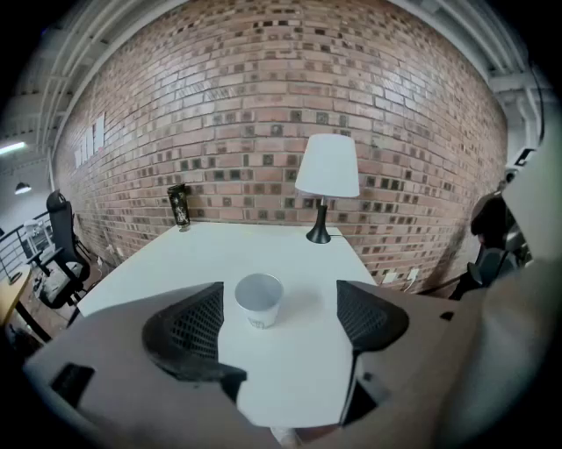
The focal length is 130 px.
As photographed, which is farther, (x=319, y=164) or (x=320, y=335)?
(x=319, y=164)

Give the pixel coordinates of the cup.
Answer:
[257, 300]

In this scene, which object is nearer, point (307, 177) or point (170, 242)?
point (307, 177)

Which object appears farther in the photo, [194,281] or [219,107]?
[219,107]

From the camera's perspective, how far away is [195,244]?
0.449m

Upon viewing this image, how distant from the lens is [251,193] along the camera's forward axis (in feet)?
1.898

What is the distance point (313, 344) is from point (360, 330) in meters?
0.191

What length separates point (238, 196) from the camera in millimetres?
587

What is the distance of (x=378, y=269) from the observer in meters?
0.728

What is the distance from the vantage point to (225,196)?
0.589 m

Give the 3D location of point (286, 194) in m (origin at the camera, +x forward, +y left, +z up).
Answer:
(0.574, -0.020, 0.123)

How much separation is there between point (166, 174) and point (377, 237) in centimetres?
118.6

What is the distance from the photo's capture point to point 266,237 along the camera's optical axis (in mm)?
524

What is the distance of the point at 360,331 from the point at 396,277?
3.689 ft

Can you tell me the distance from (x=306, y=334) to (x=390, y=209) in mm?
695

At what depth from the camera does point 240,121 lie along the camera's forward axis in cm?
46.0

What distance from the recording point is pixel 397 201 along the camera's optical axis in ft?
1.825

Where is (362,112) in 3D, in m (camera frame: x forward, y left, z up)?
(0.418, -0.342, 0.469)
